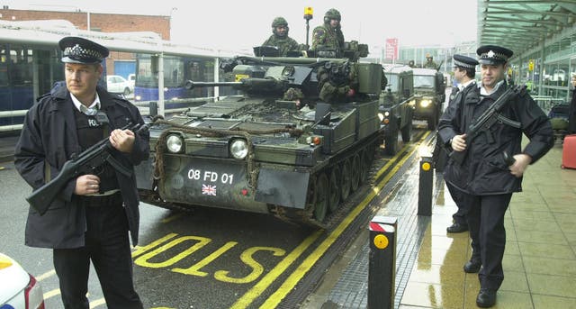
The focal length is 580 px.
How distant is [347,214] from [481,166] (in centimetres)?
397

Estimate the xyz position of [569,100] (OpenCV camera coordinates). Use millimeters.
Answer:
(7985, -1533, 16516)

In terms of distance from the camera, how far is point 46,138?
3.63m

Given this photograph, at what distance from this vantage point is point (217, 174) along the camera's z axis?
712cm

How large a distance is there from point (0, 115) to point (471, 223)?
13.3m

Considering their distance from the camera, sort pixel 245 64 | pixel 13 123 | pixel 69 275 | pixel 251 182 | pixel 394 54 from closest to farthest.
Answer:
pixel 69 275 → pixel 251 182 → pixel 245 64 → pixel 13 123 → pixel 394 54

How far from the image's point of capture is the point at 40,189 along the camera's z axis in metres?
3.40

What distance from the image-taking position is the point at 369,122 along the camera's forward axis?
10.2 m

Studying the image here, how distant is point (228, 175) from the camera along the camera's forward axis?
7078 millimetres

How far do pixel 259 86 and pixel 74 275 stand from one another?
18.6 ft

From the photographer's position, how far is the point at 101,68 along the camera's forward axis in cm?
379

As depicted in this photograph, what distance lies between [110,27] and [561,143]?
44.1 m

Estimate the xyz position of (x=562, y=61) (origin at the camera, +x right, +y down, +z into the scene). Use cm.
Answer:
(840, -283, 1778)

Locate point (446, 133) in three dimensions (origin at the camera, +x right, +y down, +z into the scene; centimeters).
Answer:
(142, -19, 521)

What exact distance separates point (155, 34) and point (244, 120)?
63.4ft

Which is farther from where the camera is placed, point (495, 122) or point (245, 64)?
point (245, 64)

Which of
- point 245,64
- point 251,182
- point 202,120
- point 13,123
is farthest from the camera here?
point 13,123

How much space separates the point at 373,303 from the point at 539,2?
9.71 m

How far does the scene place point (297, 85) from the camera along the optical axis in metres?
9.21

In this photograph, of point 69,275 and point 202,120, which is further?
point 202,120

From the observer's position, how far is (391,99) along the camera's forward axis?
13.9m

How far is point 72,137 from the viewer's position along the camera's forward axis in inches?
143

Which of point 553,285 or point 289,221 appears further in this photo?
point 289,221
